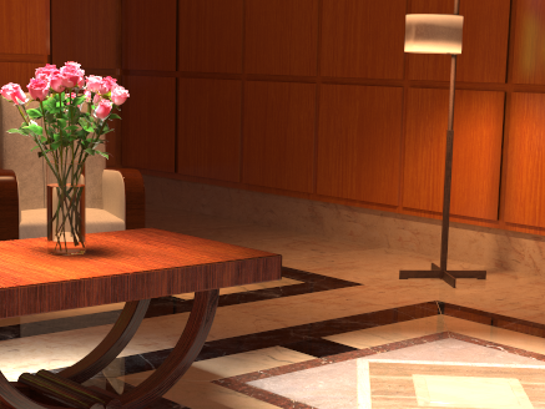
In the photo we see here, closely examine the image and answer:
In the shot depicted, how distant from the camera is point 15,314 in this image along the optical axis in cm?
298

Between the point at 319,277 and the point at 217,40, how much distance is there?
2.84 metres

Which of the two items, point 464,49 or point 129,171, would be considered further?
point 464,49

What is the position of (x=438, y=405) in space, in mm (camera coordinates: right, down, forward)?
(573, 695, 3769)

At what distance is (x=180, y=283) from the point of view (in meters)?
3.33

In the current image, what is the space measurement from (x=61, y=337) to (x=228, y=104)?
12.9 feet

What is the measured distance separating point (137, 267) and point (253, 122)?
485cm

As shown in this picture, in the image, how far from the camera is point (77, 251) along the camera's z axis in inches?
137

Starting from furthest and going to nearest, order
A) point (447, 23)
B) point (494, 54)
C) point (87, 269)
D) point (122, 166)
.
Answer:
point (122, 166)
point (494, 54)
point (447, 23)
point (87, 269)

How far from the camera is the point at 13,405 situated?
3.16 meters

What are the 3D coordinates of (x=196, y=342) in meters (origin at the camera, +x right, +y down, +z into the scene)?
(-0.25, 0.45, 3.58)

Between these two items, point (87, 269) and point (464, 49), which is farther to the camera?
point (464, 49)

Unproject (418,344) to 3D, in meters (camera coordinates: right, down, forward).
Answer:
(0.62, 0.59, 4.63)

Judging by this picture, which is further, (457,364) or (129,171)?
(129,171)

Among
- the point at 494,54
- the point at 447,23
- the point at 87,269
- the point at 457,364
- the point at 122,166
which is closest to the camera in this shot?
the point at 87,269

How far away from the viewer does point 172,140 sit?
8848 millimetres

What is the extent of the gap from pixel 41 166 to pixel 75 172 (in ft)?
8.09

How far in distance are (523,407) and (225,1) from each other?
16.8ft

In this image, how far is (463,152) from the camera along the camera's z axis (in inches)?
261

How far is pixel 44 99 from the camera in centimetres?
331

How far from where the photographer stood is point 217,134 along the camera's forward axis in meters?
8.41

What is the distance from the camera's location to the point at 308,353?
4.44m

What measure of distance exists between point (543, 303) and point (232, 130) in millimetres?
3370
